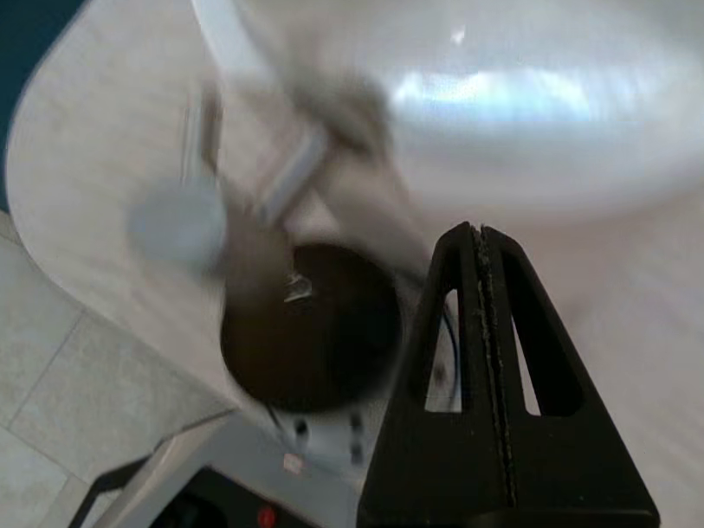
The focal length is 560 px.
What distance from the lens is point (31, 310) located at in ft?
4.380

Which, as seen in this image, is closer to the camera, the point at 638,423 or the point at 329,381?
the point at 329,381

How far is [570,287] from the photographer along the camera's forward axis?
35.5 centimetres

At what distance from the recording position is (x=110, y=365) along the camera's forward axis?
124.8 centimetres

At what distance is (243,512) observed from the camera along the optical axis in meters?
0.893

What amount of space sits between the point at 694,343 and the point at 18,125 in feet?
1.809

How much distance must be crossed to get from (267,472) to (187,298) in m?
0.551

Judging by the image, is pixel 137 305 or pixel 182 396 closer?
pixel 137 305

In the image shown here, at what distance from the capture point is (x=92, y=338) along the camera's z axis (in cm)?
127.5

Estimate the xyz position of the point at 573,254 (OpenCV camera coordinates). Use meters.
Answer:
(0.150, -0.006, 0.360)

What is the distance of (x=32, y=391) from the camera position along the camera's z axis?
128.4 centimetres

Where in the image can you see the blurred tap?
[293, 171]

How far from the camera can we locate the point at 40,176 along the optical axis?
48.4cm

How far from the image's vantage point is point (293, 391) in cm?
22.5

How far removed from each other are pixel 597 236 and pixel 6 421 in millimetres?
1344

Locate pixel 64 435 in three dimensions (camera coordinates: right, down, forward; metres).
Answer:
(-0.600, 0.363, 1.238)

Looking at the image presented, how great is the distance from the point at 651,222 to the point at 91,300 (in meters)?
0.412

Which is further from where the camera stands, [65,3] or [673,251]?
[65,3]
